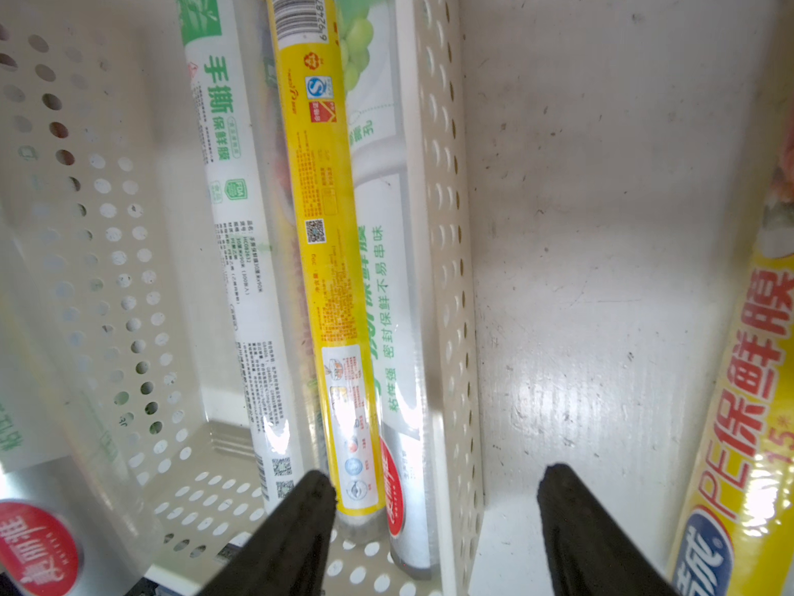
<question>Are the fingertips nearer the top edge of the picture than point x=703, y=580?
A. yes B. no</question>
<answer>A.</answer>
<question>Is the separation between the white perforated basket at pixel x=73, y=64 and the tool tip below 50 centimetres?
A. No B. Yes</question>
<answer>B.</answer>
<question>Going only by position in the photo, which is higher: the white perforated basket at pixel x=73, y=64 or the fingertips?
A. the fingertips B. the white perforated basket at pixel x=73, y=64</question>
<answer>B.</answer>
